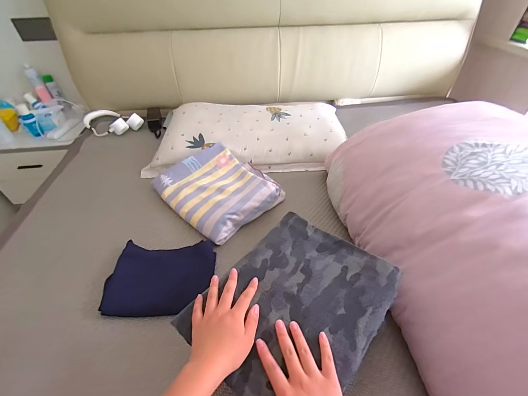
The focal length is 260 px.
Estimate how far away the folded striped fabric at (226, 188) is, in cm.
78.3
